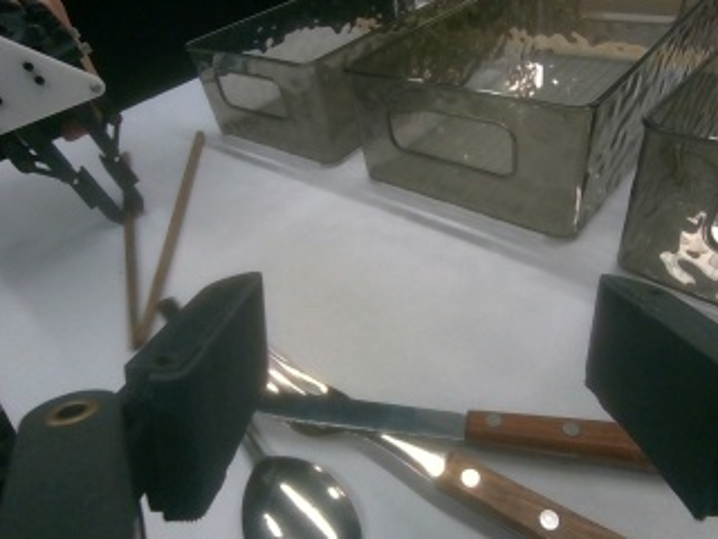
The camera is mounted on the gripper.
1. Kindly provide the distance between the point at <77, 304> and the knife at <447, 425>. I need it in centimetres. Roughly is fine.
23 cm
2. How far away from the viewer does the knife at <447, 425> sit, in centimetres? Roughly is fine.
18 cm
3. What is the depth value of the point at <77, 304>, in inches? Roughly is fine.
12 in
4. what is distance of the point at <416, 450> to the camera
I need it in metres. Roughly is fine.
0.18 m
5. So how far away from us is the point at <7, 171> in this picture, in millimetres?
456 mm
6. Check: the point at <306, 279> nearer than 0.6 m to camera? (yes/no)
yes
